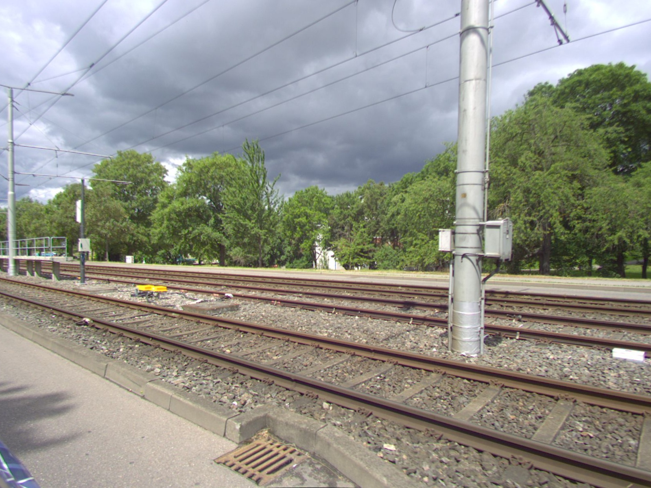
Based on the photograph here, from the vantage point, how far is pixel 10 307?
9.90 metres

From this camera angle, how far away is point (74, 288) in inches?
608

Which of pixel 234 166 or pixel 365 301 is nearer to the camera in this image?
pixel 365 301

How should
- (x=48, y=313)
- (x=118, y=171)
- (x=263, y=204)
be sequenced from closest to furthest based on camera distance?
1. (x=48, y=313)
2. (x=263, y=204)
3. (x=118, y=171)

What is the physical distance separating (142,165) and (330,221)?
29.6 m

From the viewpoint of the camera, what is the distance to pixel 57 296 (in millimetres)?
13162

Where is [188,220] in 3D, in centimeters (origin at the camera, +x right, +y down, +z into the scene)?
(-1468, -243, 4298)

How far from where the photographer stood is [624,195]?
19230 mm

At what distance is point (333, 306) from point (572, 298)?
5.77m

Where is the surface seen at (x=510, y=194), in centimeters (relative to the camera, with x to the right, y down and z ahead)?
(988, -256, 2208)

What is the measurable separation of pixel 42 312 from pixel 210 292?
4.19 metres

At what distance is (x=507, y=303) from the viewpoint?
944 cm

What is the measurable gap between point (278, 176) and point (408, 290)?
87.0ft

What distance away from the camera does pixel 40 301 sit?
1199 centimetres

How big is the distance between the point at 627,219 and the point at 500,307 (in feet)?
44.8

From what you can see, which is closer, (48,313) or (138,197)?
(48,313)

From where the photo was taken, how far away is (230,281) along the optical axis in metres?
16.7

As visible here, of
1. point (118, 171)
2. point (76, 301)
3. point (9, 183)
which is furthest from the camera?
point (118, 171)

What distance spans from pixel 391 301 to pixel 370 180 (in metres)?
58.6

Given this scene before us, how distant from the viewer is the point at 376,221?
191 feet

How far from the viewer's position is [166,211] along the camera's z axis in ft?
135

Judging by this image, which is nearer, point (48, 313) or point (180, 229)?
point (48, 313)

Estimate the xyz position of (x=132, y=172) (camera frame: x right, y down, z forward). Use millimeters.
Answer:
(-27703, -9958, 57572)
